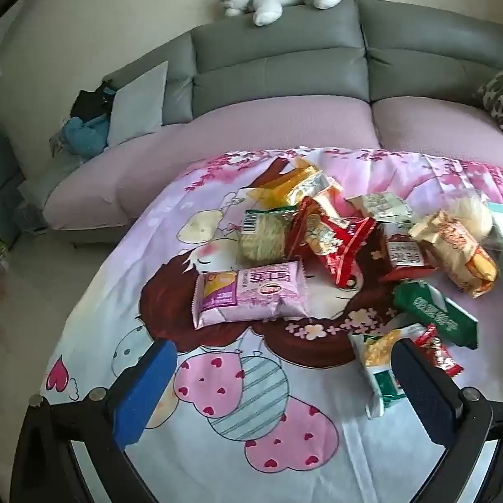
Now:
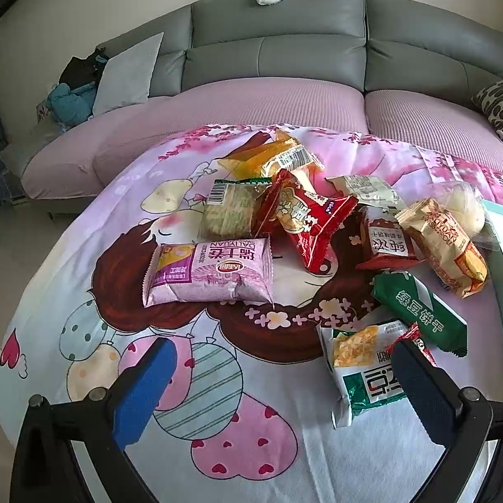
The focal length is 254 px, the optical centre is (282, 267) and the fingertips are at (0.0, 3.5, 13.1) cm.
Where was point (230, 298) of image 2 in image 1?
[271, 316]
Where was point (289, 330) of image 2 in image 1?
[325, 339]
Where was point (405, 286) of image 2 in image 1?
[422, 293]
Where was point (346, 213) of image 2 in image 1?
[367, 232]
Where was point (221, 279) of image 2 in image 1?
[264, 300]
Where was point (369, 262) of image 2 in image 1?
[390, 274]
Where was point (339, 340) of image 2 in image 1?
[368, 344]
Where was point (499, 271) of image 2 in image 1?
out of view
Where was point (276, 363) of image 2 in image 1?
[316, 368]
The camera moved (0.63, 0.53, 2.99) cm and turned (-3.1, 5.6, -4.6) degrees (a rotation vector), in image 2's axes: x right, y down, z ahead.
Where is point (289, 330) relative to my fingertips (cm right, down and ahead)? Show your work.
In image 1: (325, 339)
Lens distortion: small
With the camera's turn undone = (325, 339) rotated by (3.1, -5.6, 4.6) degrees = (294, 326)
Parallax in x = 294 − 289 = 5 px, too small to triangulate
Estimated depth ≈ 17.9 cm
Right of the camera = (x − centre x) × depth ÷ focal length = (289 − 282) × 17.9 ÷ 254 = 0.5 cm
Down from the camera = (y − centre y) × depth ÷ focal length = (330 − 267) × 17.9 ÷ 254 = 4.4 cm
Offset = (right, down, depth) − fingertips = (0.5, 4.4, 17.9) − (0.0, 3.5, 13.1) = (0.5, 0.9, 4.8) cm
Between the fingers? no
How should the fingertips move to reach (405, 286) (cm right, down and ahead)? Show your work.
In image 1: (422, 293)
Lens distortion: too large to triangulate
Estimated depth ≈ 15.4 cm
Right of the camera ≈ 8.2 cm
Down from the camera ≈ 1.2 cm
Offset = (right, down, depth) − fingertips = (8.2, 1.2, 15.4) − (0.0, 3.5, 13.1) = (8.2, -2.3, 2.3) cm
Between the fingers? no
